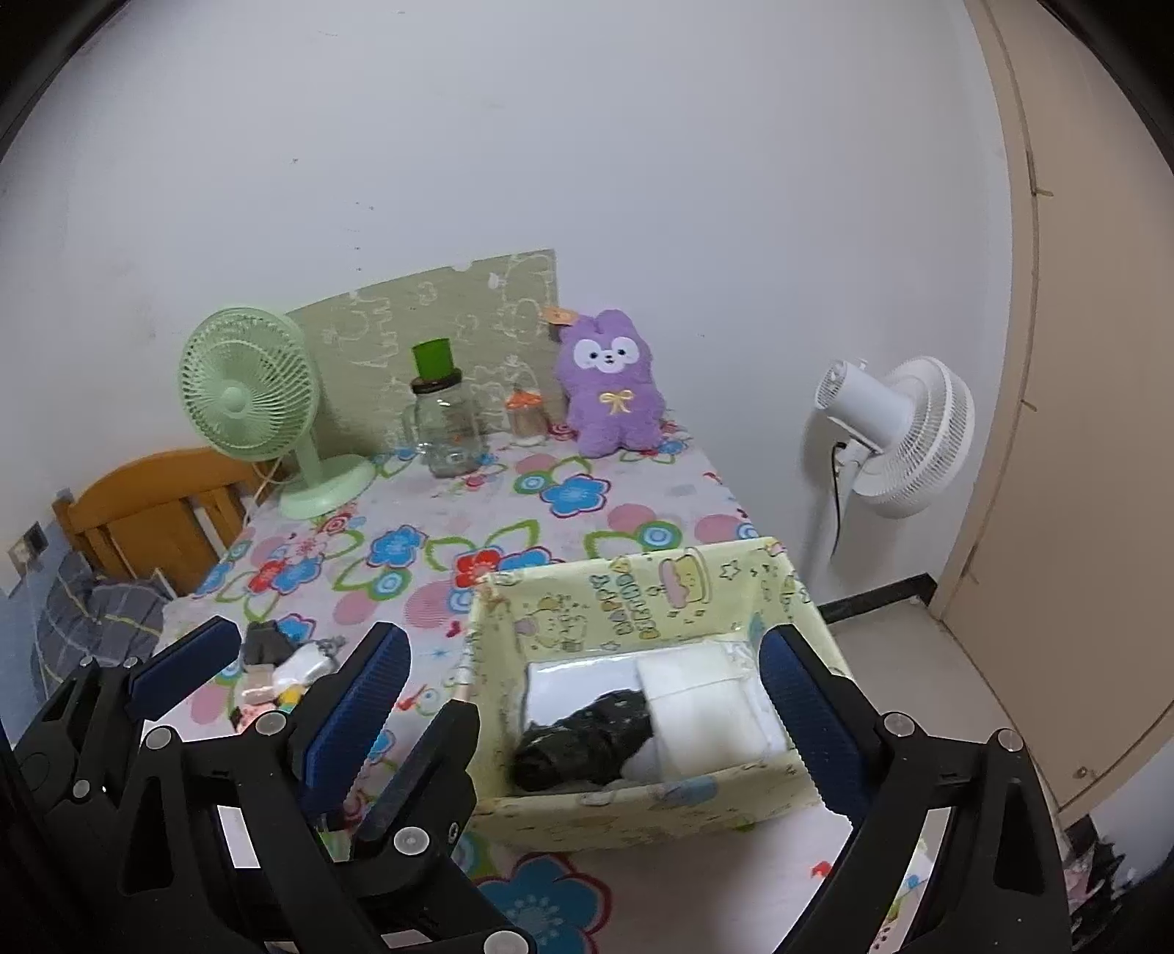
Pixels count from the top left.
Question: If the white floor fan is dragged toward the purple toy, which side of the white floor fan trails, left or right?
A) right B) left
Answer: A)

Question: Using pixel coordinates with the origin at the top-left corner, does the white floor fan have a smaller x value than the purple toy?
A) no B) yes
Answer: A)

